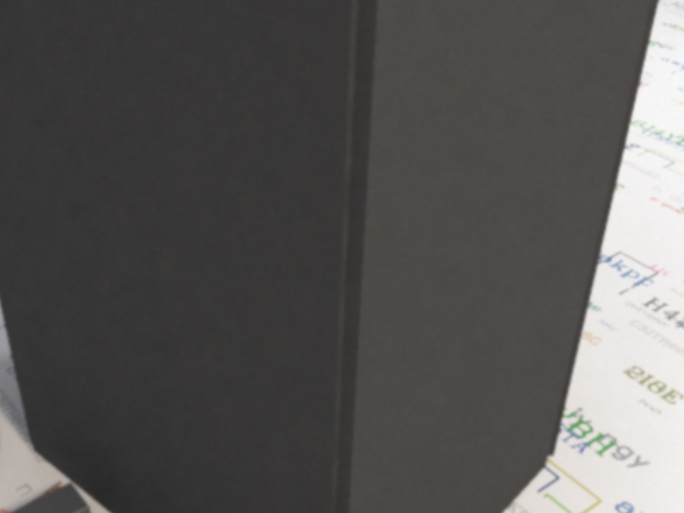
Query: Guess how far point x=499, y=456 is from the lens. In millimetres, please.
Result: 638 mm
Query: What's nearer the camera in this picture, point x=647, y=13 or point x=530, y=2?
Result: point x=530, y=2
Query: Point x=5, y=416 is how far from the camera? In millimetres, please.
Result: 763 mm
